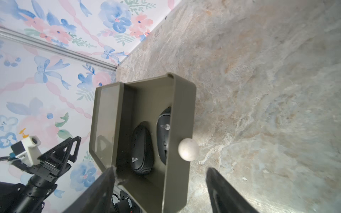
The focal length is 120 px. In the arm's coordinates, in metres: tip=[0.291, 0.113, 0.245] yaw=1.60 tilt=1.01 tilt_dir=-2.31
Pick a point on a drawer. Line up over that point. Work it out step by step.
Drawer: at (184, 111)
Where the gripper would land: (249, 146)
Gap right in the image ~ -0.035 m
Gap up in the image ~ 0.058 m
Image right, in the arm's axes = (cos(yaw), sin(yaw)) = (cos(1.60), sin(1.60)) = (-0.029, 1.000)
Image up, in the arm's axes = (-sin(yaw), cos(yaw)) = (-1.000, -0.029)
Move = gap right * image right + gap up * image up = -0.035 * (-0.029, 1.000) + 0.058 * (-1.000, -0.029) = (-0.057, -0.037) m
Target = tip + move = (0.291, 0.113) + (-0.057, -0.037) = (0.234, 0.076) m
Length of the move = sqrt((-0.057)**2 + (-0.037)**2) = 0.068 m
Lined up before the move (within 0.02 m)? 0.068 >= 0.02, so no
